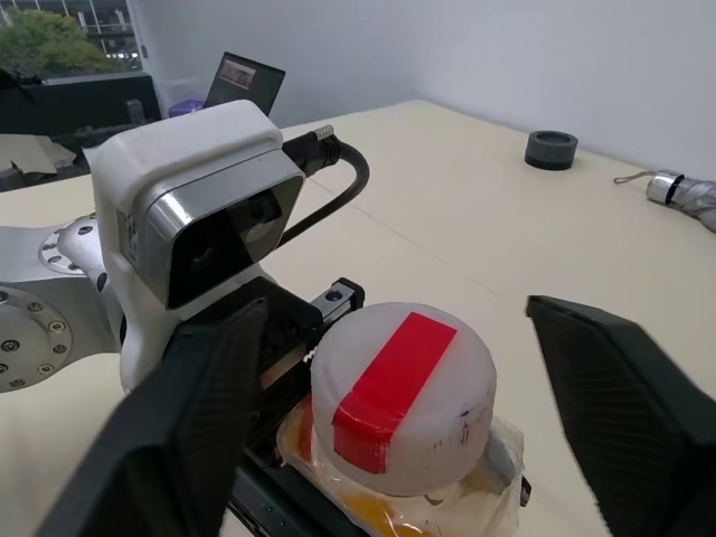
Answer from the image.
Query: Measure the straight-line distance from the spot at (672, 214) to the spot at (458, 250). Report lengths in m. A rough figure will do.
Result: Approximately 0.26 metres.
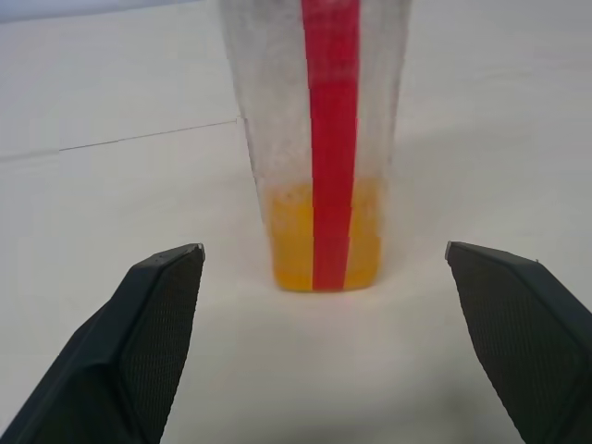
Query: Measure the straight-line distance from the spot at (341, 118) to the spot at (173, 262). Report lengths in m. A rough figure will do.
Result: Approximately 0.06 metres.
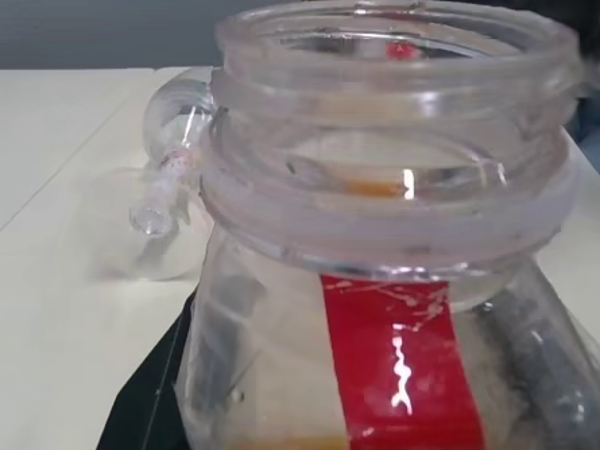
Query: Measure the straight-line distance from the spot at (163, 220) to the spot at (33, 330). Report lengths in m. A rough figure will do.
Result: Approximately 0.10 metres.
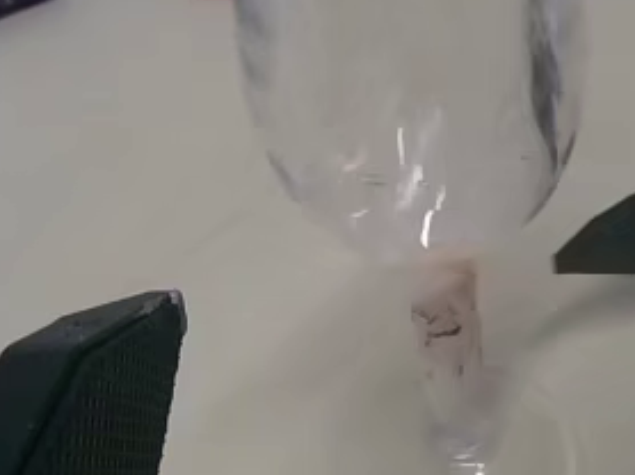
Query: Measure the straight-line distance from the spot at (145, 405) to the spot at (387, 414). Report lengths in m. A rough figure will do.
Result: Approximately 0.19 metres.
